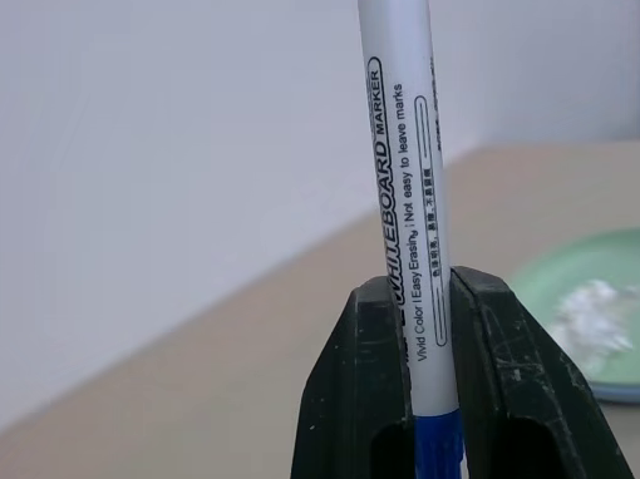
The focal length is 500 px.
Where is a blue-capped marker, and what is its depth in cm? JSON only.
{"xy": [403, 182], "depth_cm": 8.5}
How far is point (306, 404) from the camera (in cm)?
6.6
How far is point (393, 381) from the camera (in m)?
0.065
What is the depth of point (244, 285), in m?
0.637
